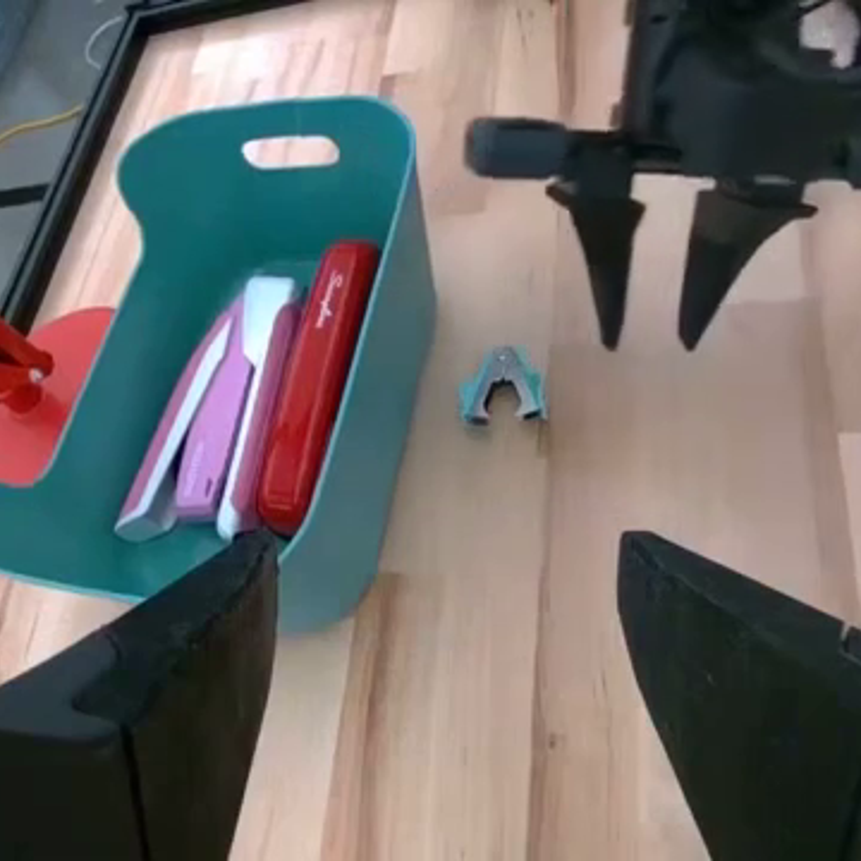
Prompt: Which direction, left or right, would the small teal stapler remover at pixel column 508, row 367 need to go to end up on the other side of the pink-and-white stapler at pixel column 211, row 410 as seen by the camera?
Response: Left

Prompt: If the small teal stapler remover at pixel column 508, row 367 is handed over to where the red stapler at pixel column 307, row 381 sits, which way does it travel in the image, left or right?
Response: Left

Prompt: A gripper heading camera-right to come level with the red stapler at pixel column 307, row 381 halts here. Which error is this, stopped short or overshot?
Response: Overshot

